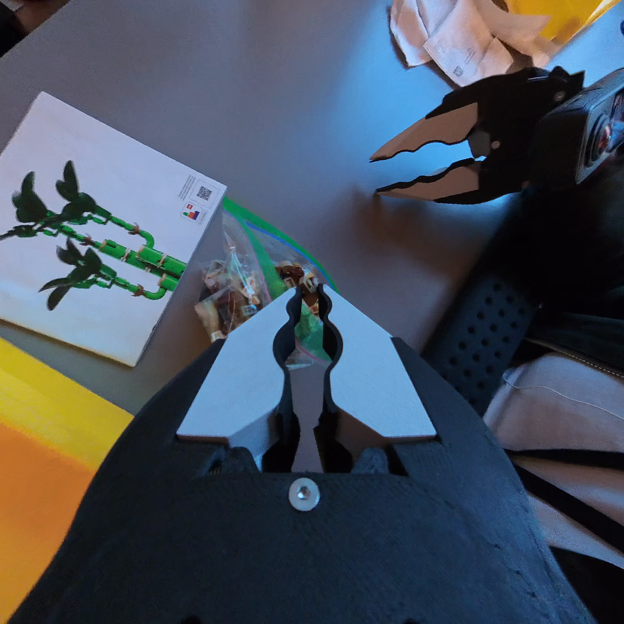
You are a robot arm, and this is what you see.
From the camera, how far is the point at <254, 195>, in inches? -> 10.9 inches
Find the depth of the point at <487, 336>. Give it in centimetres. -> 30.6 centimetres
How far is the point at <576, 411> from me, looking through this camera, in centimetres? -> 23.6 centimetres
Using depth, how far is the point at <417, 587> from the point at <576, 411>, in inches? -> 11.9 inches
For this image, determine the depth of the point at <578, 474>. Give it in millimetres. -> 212 millimetres
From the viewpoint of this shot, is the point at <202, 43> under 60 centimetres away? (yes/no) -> yes
